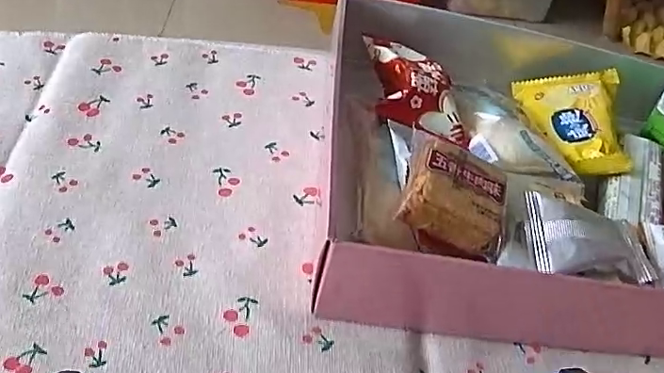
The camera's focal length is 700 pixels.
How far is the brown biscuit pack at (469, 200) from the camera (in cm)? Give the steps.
Real span ≈ 4.2 cm
Opposite edges: (404, 186), (506, 209)
Span in the image = √((506 − 404)² + (209 − 186)²) = 105 px
Depth = focal length × real span / span in the image = 700 × 4.2 / 105 = 28.0 cm
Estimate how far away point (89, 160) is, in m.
0.322
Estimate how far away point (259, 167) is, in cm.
33.6
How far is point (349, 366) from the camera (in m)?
0.261
